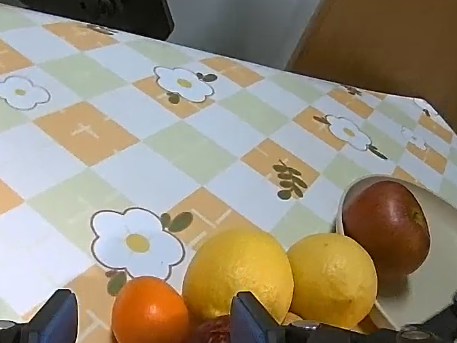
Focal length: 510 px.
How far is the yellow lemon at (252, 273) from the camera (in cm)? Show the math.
Actual size ≈ 5.2 cm
Opposite edges: (186, 272), (291, 275)
Apparent size = √((291 - 186)² + (275 - 272)²) = 105 px
Depth = focal length · actual size / apparent size = 510 · 5.2 / 105 = 25.3 cm
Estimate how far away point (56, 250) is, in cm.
27.0
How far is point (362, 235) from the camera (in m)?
0.314
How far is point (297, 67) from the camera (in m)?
0.720
